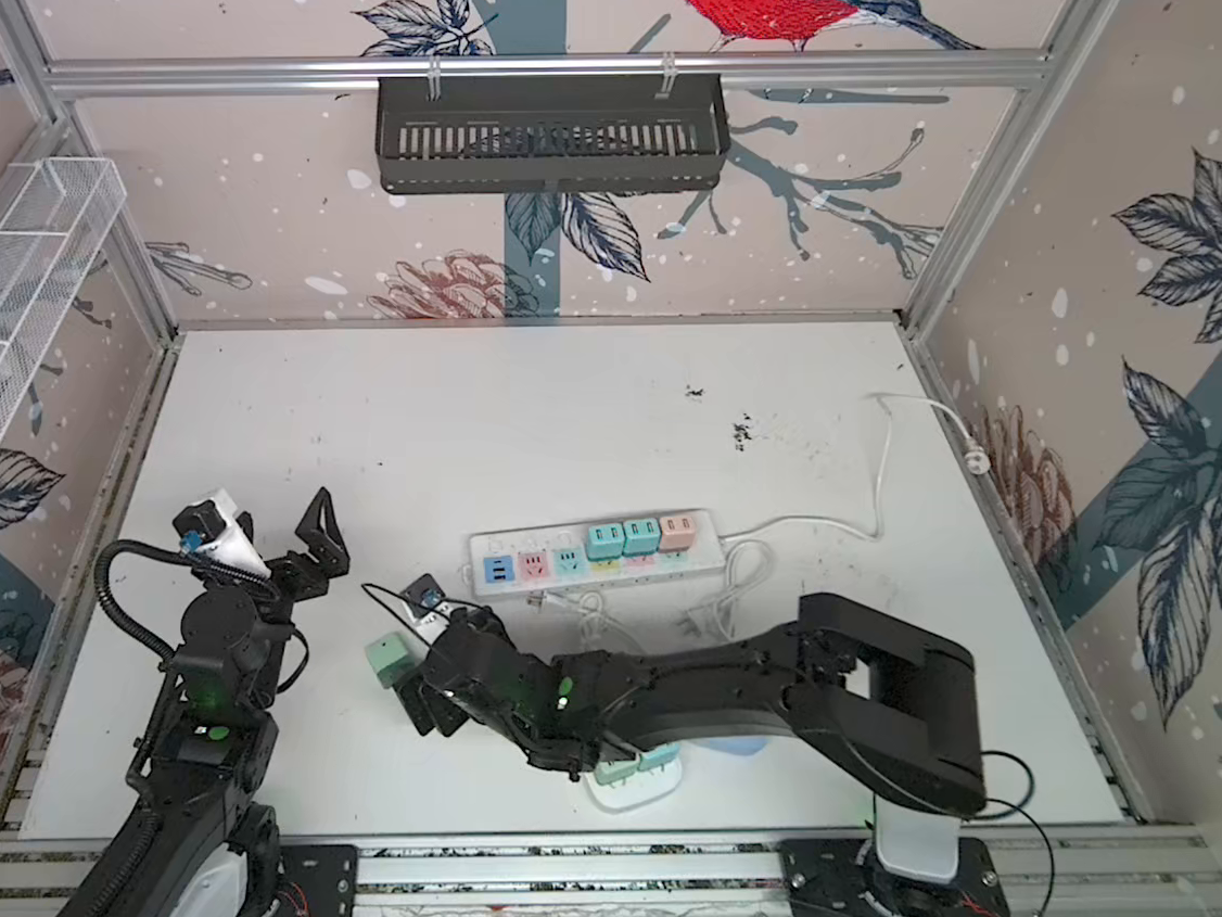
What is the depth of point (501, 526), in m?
0.99
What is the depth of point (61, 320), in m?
0.81
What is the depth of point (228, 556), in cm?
70.8
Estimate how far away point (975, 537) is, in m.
0.99
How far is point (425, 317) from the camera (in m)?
1.26
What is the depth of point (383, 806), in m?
0.80
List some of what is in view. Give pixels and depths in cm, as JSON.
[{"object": "black wire basket", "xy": [437, 136], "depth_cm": 95.6}, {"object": "aluminium base rail", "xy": [480, 882], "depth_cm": 76.5}]
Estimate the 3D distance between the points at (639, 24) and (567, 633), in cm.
72.4
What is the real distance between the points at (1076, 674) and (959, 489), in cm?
24.2
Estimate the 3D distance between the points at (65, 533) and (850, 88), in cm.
115.7
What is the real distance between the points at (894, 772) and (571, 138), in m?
0.85
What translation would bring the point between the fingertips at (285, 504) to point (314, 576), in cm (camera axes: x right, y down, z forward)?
4.7, 5.7, -7.7
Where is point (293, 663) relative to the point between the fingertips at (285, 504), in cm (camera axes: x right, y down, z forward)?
2.6, 14.1, -6.8
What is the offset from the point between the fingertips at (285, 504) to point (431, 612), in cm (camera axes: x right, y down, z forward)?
15.8, 8.8, -8.6
